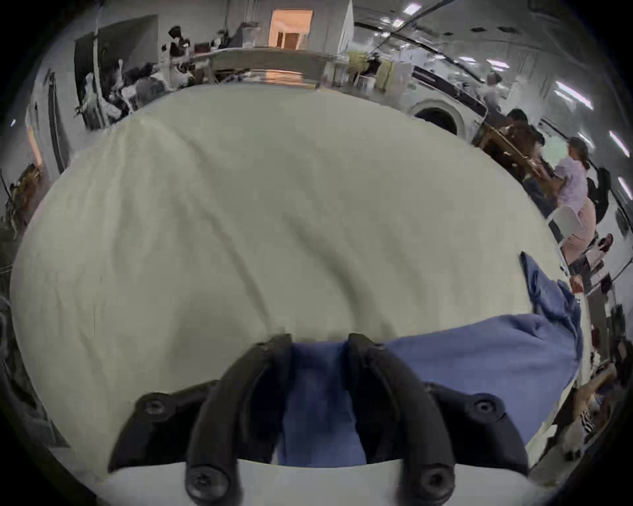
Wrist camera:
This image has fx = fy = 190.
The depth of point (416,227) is 0.171 m.
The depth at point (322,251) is 0.137 m.
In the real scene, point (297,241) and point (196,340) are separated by 0.098 m, point to point.
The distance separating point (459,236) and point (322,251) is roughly 0.171 m.
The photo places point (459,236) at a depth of 0.180 m.
